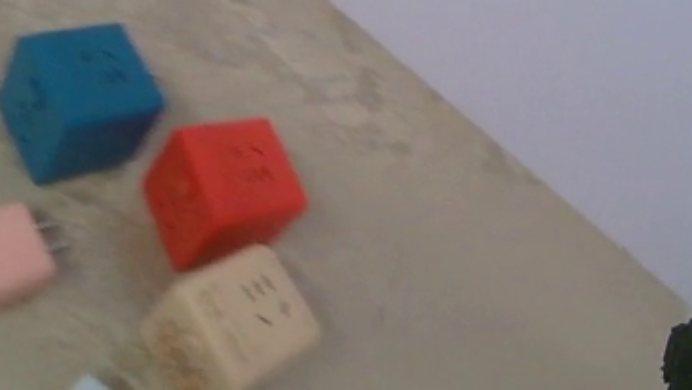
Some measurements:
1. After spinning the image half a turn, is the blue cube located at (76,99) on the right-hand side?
yes
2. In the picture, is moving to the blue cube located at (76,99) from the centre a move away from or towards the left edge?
towards
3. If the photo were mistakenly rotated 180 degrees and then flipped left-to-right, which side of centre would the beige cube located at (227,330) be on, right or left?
left
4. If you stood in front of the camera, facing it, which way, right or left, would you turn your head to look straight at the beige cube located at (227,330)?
right
